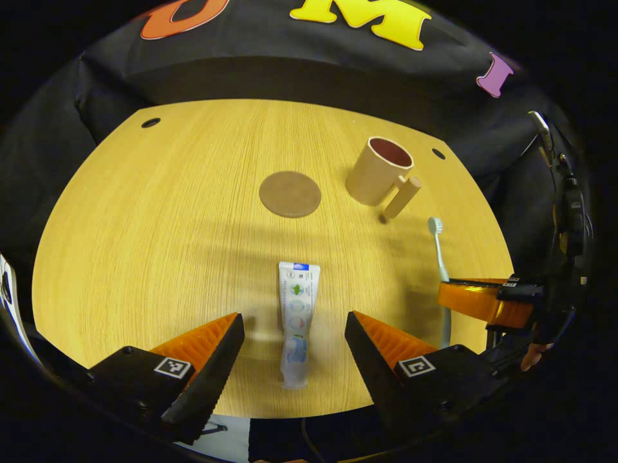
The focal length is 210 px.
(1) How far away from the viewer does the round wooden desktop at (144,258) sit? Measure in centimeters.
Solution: 20.0 centimeters.
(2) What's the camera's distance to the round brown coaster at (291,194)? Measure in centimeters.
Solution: 29.3 centimeters.
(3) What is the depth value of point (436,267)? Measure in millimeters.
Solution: 287 millimeters.
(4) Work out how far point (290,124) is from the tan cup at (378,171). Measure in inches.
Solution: 10.4 inches.
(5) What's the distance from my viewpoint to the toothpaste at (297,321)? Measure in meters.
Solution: 0.194 meters.
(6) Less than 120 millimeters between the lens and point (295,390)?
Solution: No.
